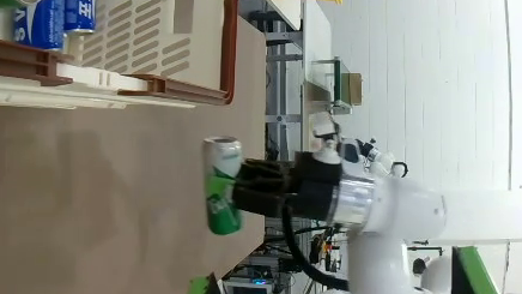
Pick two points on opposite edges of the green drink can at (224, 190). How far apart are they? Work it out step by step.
True size ~ 13.5 cm
Edges: (221, 136), (227, 232)
Size in the image = sqrt((227 - 221)**2 + (232 - 136)**2) = 96 px
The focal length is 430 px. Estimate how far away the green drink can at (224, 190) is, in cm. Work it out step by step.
Distance from the camera = focal length * true size / size in the image = 430 * 13.5 / 96 = 60.5 cm
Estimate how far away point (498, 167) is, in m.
4.307
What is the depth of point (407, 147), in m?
4.528
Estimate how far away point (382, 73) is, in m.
4.564
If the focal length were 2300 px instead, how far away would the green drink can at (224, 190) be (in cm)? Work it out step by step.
Distance from the camera = focal length * true size / size in the image = 2300 * 13.5 / 96 = 323.4 cm
